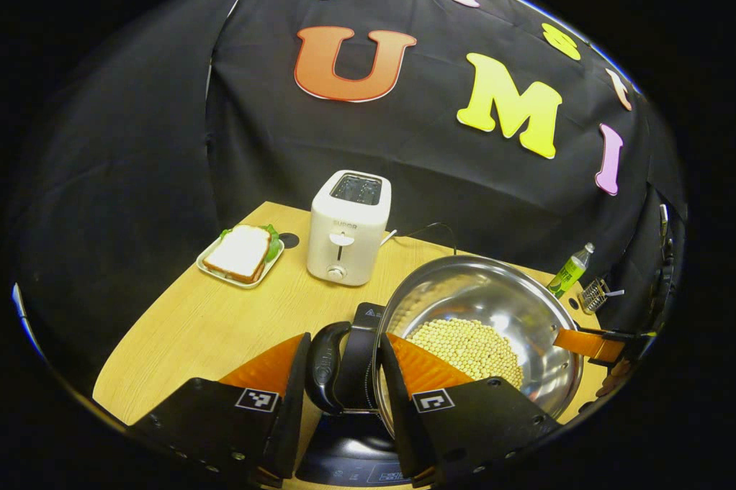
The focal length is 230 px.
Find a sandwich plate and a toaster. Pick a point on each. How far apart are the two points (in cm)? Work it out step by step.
Sandwich plate: at (243, 256), depth ~ 36.3 cm
Toaster: at (348, 227), depth ~ 33.3 cm
Gap across the image ~ 19.0 cm
Depth gap = 36.3 - 33.3 = 3.0 cm
Distance = sqrt(gap across the image**2 + depth gap**2) = sqrt(19.0**2 + 3.0**2) = 19.2 cm
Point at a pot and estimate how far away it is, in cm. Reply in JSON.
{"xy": [491, 321], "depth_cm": 22.8}
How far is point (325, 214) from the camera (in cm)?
33.1
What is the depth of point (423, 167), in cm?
56.5
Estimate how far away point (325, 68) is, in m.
0.436
